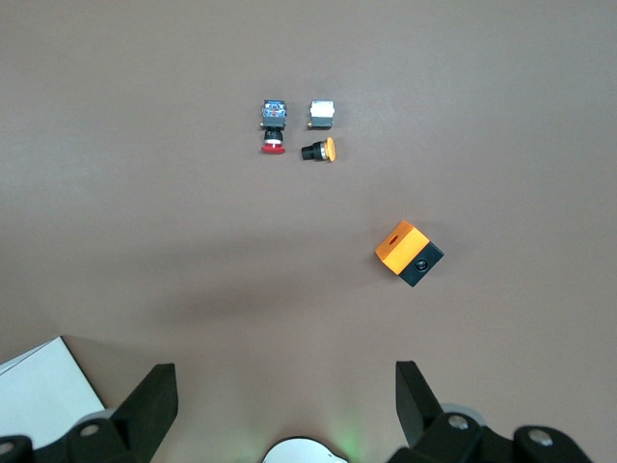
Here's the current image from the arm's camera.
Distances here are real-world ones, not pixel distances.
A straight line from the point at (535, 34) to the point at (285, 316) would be 610 millimetres long.
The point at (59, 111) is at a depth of 603 millimetres.
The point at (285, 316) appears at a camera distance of 663 millimetres.
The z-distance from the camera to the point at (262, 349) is 675 millimetres.
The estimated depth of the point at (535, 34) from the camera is 574 millimetres.
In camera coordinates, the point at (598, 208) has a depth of 622 millimetres.
